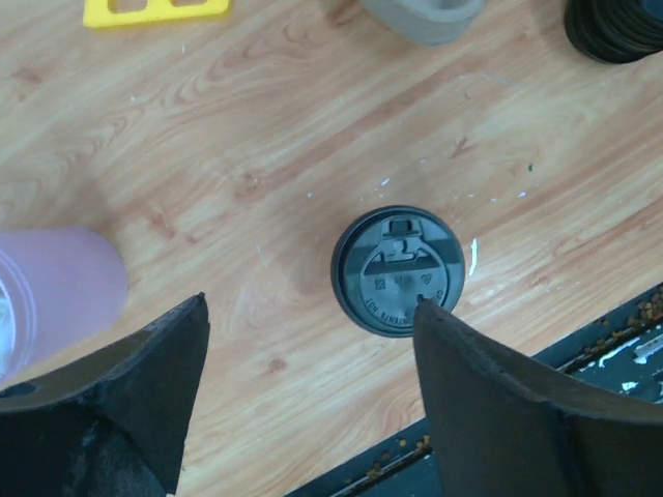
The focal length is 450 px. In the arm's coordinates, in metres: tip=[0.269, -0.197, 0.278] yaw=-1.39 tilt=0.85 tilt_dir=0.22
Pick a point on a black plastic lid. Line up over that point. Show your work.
Black plastic lid: pixel (396, 261)
Spot straight below the gripper: (321, 260)
Error right in the picture ≈ 0.051 m
Error up in the picture ≈ 0.007 m
Picture right, in the arm's axes = (cos(yaw), sin(yaw)) = (cos(-1.39), sin(-1.39)) = (0.180, -0.984)
Picture up, in the arm's axes = (-sin(yaw), cos(yaw)) = (0.984, 0.180)
Move = error right × picture right + error up × picture up = 0.051 × (0.180, -0.984) + 0.007 × (0.984, 0.180) = (0.016, -0.049) m
New position = tip + move = (0.269, -0.197) + (0.016, -0.049) = (0.285, -0.246) m
Distance to move = √(0.016² + (-0.049)²) = 0.052 m
Lined up to begin with (within 0.02 m)? 0.052 ≥ 0.02, so no
